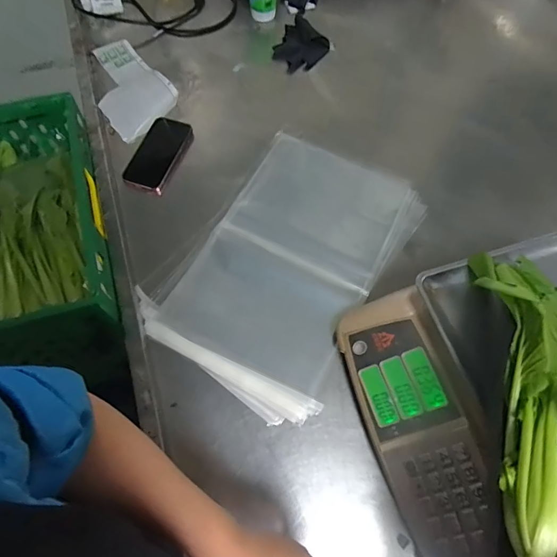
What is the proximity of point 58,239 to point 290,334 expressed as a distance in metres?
0.373

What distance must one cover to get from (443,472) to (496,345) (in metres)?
0.155

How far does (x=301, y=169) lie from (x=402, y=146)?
20.4 centimetres

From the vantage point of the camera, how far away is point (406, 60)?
812mm

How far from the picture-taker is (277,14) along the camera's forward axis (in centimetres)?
88.9

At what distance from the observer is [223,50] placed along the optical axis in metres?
0.860

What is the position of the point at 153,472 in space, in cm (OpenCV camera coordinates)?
(-10.6, 16.5, 33.5)

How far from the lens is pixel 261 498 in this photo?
0.480 meters

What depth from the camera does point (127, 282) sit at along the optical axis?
57.4cm

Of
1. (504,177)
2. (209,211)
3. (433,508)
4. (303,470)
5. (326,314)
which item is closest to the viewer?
(433,508)

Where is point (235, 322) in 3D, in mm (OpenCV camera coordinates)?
(-63, 64, 576)

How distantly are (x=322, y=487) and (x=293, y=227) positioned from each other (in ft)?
1.293

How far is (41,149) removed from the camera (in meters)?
0.721

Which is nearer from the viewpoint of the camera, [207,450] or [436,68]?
[207,450]

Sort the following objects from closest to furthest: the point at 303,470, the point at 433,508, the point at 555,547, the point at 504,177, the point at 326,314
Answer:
the point at 555,547 → the point at 433,508 → the point at 303,470 → the point at 326,314 → the point at 504,177

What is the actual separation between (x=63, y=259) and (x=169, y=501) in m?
0.397

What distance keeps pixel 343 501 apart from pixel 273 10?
0.949m

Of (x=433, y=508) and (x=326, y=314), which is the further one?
(x=326, y=314)

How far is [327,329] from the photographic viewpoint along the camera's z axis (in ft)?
1.871

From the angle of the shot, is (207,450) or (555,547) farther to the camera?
(207,450)

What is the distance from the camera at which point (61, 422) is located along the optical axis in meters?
0.273

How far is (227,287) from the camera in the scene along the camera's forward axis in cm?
59.4

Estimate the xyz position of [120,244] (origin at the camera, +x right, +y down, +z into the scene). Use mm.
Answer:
(-242, -52, 606)
